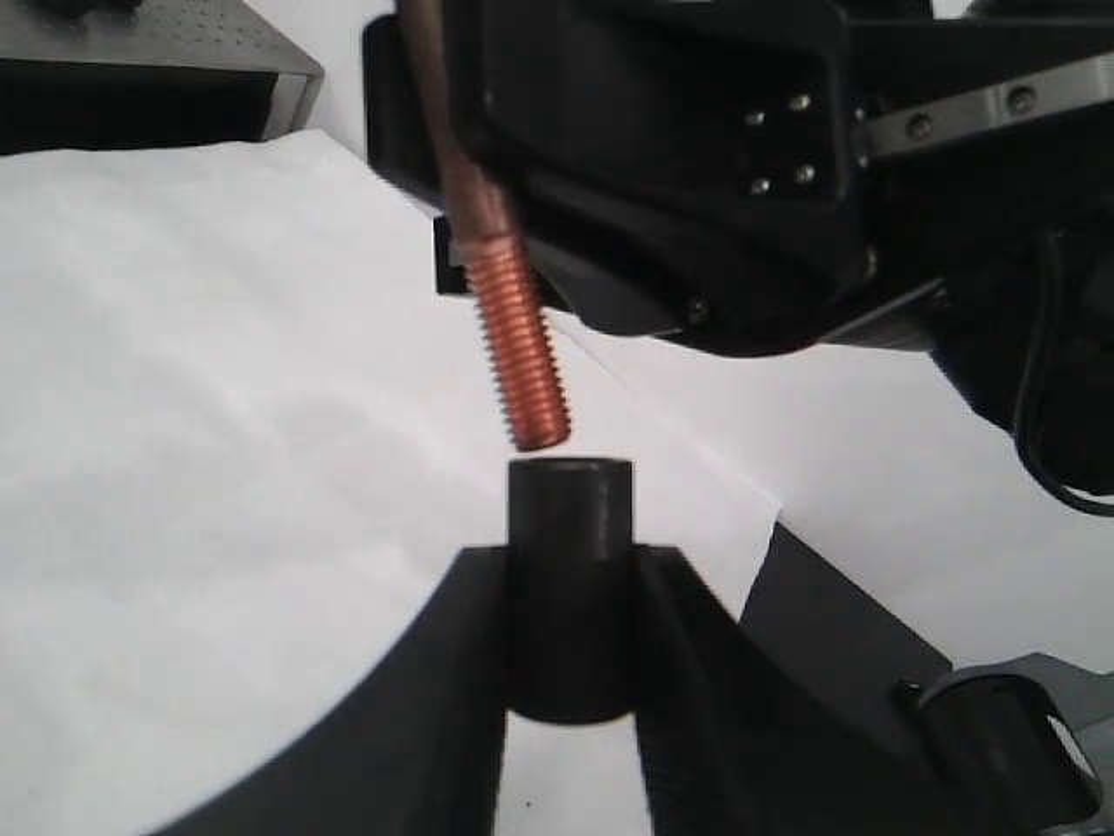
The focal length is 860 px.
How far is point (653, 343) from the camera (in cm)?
74.4
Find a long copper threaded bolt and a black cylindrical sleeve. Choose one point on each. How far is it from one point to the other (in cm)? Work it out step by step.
Long copper threaded bolt: at (517, 347), depth: about 11.9 cm
Black cylindrical sleeve: at (568, 514), depth: about 10.9 cm
Offset across the image: about 2.3 cm
Depth offset = 11.9 - 10.9 = 1.0 cm
Straight-line distance = sqrt(offset across the image^2 + depth offset^2) = sqrt(2.3^2 + 1.0^2) = 2.5 cm
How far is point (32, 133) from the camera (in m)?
0.598
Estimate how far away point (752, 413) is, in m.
0.726
